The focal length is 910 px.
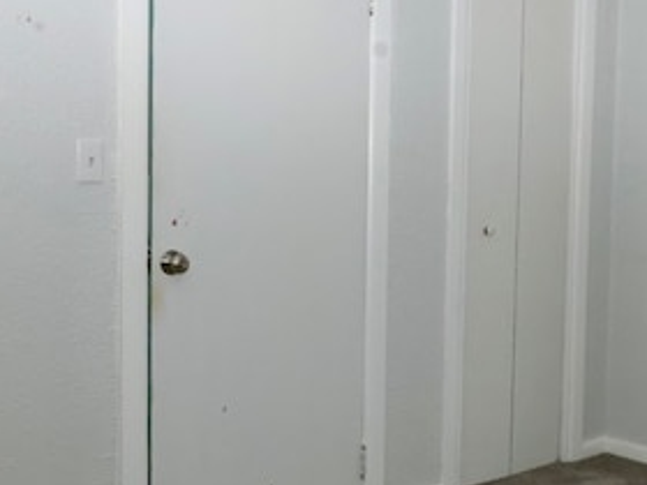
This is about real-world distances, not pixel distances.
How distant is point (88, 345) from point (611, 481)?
7.03 ft

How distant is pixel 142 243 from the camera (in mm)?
2541

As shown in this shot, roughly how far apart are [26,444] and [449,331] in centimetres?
150

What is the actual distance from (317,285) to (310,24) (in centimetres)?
82

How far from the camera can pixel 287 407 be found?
2.88 m

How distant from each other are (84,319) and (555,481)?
6.58ft

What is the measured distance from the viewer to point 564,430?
12.4ft

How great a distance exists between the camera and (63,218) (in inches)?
95.8

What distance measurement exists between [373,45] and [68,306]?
4.18 ft

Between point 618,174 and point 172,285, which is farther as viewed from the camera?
point 618,174

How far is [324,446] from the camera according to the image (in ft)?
9.76

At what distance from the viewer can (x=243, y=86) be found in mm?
2727

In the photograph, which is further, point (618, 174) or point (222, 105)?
point (618, 174)

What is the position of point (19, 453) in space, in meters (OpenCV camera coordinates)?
(-0.76, 0.54, 2.41)

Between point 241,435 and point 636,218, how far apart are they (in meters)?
1.98

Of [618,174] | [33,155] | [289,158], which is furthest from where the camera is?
[618,174]

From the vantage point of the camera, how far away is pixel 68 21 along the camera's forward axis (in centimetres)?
241

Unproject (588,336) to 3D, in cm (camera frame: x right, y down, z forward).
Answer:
(114, 40, 382)

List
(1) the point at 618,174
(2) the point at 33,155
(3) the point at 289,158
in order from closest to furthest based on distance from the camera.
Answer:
(2) the point at 33,155, (3) the point at 289,158, (1) the point at 618,174

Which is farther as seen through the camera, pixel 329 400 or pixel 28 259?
pixel 329 400

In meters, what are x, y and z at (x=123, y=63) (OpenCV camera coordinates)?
(-0.52, -0.47, 2.48)

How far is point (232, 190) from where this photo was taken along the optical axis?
272 centimetres

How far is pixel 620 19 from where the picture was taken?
12.5 ft
